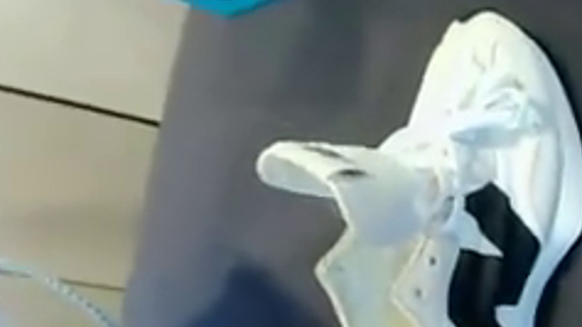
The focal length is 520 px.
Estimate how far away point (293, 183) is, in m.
0.244
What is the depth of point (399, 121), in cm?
41.6
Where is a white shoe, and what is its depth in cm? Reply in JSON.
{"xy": [489, 121], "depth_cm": 25.1}
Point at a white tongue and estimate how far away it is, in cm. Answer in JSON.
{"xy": [381, 195], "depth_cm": 21.3}
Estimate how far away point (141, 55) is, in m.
1.710
